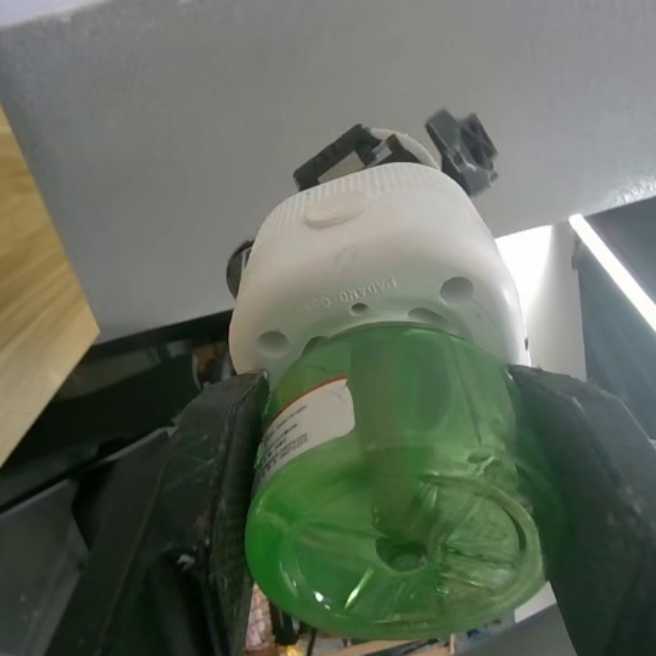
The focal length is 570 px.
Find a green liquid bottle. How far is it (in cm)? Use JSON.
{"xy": [396, 501], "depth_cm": 7.1}
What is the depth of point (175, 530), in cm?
6.1
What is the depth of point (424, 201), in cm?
10.1
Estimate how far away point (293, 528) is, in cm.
7.4
